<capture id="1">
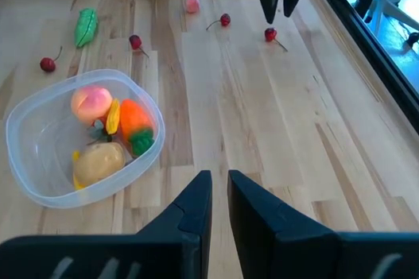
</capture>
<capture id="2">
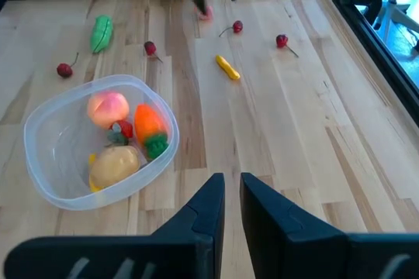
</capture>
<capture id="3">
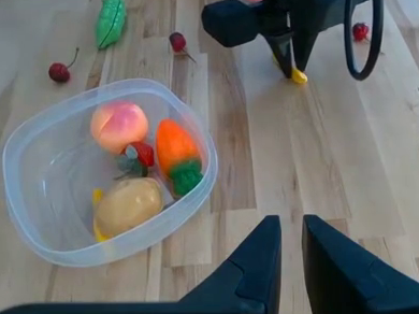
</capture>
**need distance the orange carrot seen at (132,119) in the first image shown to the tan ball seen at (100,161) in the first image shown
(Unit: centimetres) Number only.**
6.9

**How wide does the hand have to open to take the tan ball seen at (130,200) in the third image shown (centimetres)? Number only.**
4.1

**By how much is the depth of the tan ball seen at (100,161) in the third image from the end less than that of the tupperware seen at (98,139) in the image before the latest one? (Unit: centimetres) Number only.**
7.0

